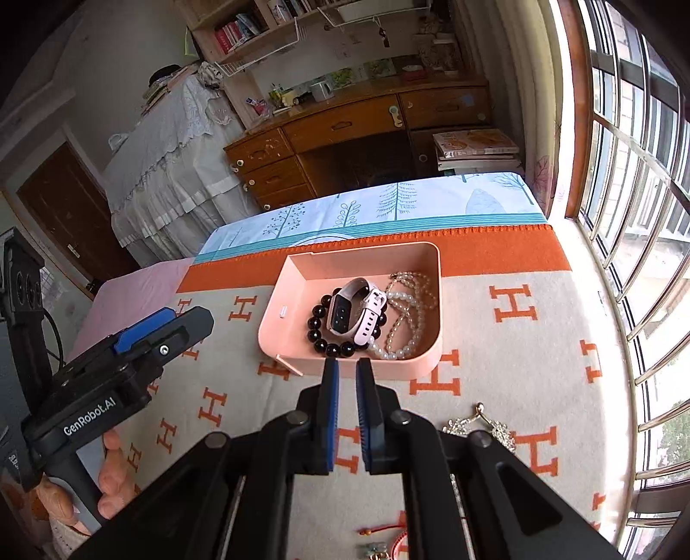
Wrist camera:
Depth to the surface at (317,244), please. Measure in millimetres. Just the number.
385

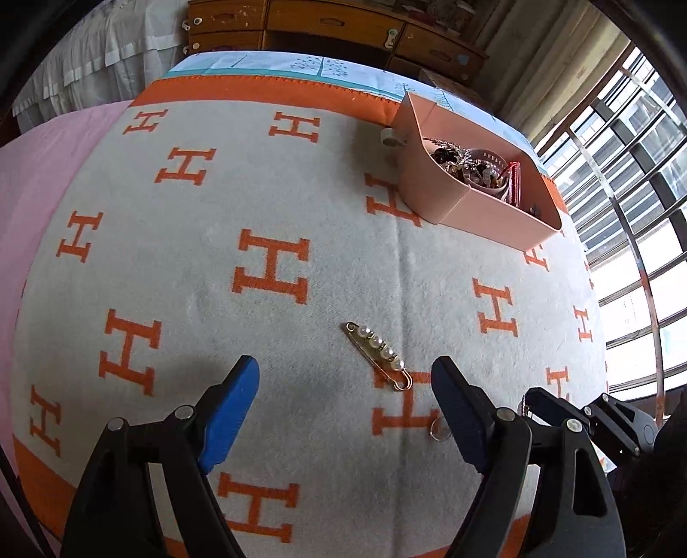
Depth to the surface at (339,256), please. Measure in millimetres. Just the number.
170

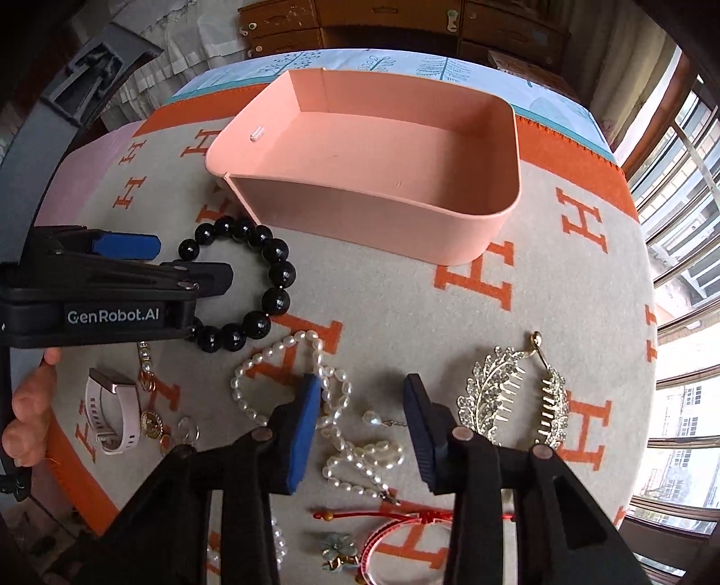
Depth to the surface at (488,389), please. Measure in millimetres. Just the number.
115

